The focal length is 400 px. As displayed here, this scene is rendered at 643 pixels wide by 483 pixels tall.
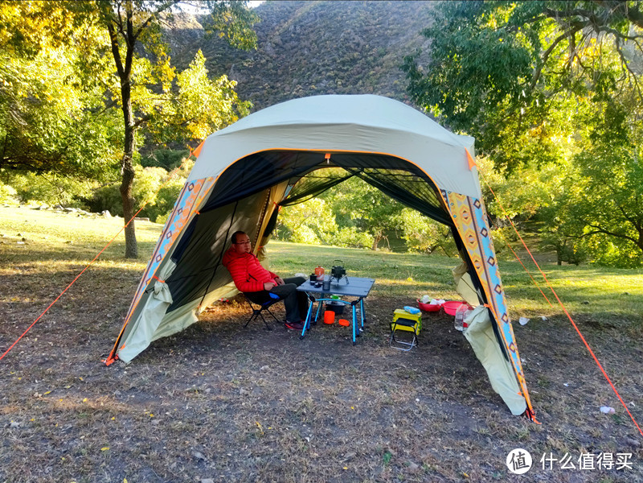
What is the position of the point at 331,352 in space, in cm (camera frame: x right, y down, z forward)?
(10, 115, 420)

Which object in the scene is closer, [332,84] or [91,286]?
[91,286]

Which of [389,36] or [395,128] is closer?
[395,128]

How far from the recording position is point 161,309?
3.81m

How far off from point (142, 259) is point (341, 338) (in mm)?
5495

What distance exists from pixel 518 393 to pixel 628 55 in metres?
6.79

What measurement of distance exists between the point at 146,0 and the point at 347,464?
268 inches

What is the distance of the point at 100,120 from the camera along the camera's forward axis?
8367 millimetres

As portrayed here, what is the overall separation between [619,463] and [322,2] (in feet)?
208

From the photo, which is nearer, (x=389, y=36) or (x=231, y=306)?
(x=231, y=306)

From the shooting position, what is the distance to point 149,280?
3729 mm

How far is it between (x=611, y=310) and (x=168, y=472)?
6.62m

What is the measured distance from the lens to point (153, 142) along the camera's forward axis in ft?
25.4

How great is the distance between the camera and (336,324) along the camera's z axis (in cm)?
506

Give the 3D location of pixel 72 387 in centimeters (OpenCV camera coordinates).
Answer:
(-200, 117, 323)

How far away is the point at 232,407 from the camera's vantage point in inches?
121

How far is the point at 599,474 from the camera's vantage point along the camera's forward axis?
2.53 m

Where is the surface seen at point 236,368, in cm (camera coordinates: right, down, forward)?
(-79, 117, 373)

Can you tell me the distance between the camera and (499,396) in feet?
11.1

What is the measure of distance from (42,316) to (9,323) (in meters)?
0.34

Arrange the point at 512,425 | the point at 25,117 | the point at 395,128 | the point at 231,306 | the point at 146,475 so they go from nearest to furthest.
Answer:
1. the point at 146,475
2. the point at 512,425
3. the point at 395,128
4. the point at 231,306
5. the point at 25,117

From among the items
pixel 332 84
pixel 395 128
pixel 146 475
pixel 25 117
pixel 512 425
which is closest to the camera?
pixel 146 475

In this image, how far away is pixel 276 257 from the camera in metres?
10.9
